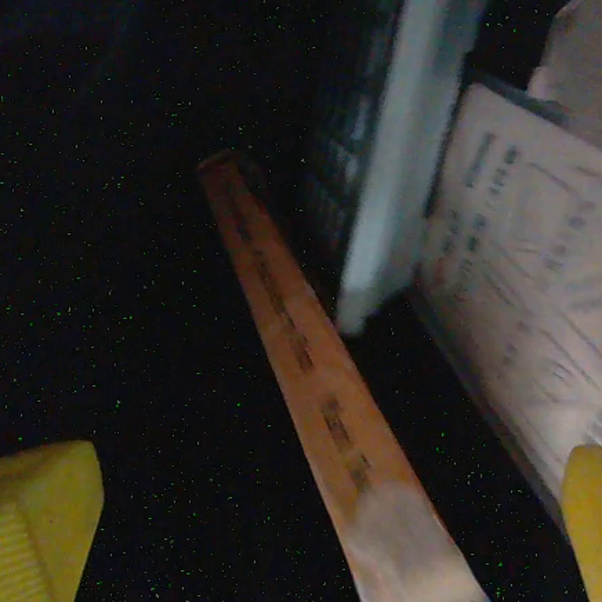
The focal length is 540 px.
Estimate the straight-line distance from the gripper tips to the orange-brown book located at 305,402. 25 mm away.
